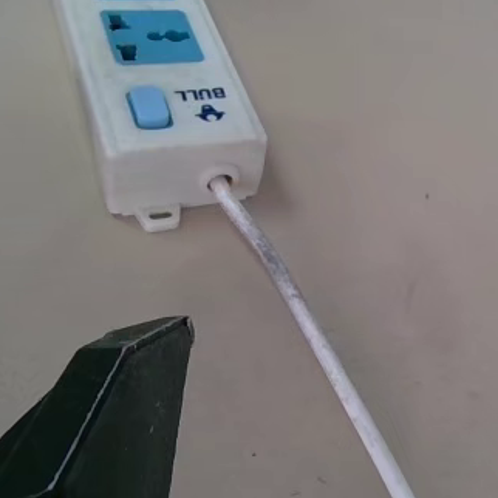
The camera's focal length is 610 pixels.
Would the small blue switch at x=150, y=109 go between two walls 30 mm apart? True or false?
true
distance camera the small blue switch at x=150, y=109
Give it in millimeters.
208 mm
